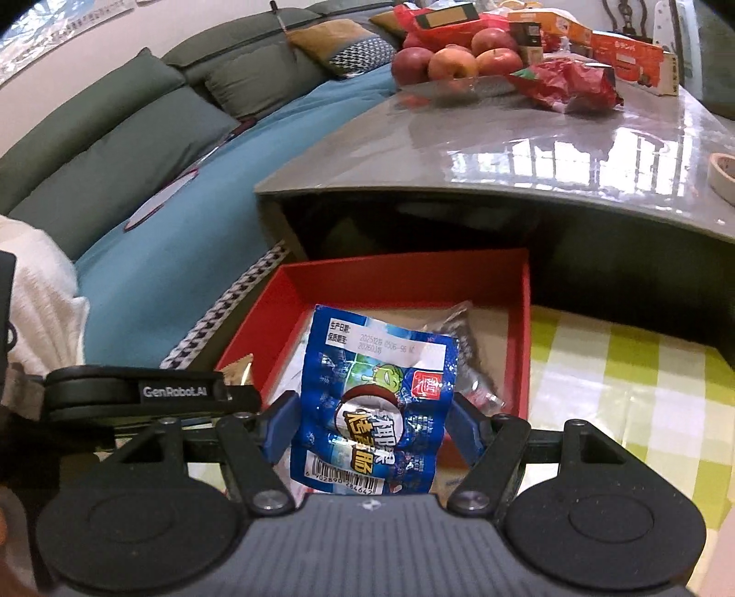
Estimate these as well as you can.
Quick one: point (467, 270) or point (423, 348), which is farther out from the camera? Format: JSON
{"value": "point (467, 270)"}
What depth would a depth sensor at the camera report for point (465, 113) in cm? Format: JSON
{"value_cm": 39.1}
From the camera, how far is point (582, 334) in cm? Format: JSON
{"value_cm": 27.5}
